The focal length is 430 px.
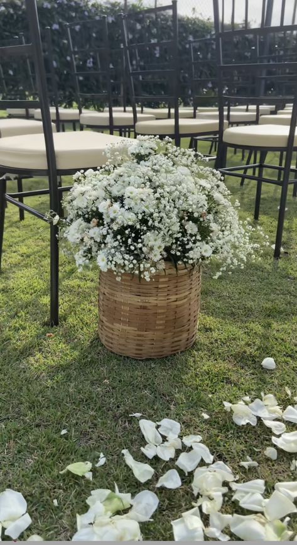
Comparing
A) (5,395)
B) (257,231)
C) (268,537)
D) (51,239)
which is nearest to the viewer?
(268,537)

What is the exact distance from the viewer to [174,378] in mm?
1289

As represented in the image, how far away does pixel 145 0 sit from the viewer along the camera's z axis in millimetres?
5781

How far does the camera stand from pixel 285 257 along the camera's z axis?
7.20 ft

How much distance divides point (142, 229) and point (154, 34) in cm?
209

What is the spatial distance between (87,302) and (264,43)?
2514 millimetres

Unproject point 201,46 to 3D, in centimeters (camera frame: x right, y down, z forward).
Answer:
(67, -282, 540)

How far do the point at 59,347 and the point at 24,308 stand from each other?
33 cm

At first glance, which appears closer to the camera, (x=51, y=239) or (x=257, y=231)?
(x=51, y=239)

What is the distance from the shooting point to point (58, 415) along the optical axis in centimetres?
113

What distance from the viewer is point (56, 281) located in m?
1.51

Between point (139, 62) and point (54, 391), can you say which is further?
point (139, 62)

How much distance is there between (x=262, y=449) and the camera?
1042 millimetres

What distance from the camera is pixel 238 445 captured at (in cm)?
104

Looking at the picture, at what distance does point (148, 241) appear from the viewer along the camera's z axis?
3.80 feet

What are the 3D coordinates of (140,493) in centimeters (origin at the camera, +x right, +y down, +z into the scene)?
(-2, 46, 89)

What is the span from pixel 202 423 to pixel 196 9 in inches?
250

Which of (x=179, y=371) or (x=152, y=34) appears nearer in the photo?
(x=179, y=371)

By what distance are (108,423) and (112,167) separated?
743 millimetres

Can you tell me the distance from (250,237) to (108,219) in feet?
4.89

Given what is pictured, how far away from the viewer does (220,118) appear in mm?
2287

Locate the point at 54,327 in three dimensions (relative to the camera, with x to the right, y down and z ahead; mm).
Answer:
(-337, 199, 1557)

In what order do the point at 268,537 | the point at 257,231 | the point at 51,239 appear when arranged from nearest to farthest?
1. the point at 268,537
2. the point at 51,239
3. the point at 257,231
